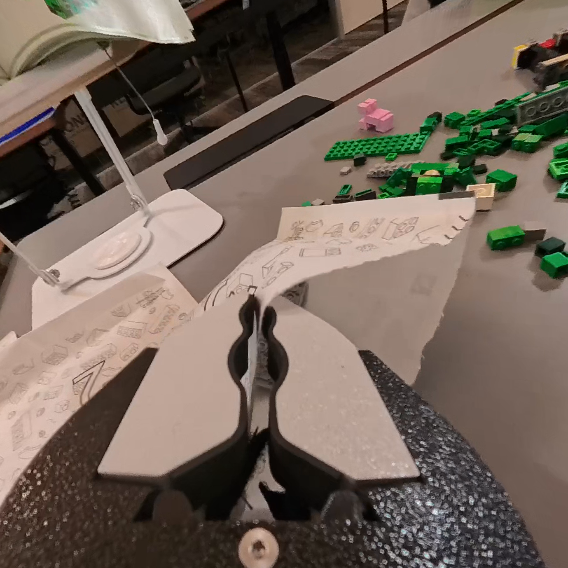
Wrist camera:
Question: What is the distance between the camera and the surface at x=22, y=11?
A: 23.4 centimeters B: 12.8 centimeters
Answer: A

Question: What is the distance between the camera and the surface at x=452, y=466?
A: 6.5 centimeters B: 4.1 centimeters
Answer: A

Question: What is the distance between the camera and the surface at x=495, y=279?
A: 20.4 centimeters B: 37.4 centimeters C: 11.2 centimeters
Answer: A

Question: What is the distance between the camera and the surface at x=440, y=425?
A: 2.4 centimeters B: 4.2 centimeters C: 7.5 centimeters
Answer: C

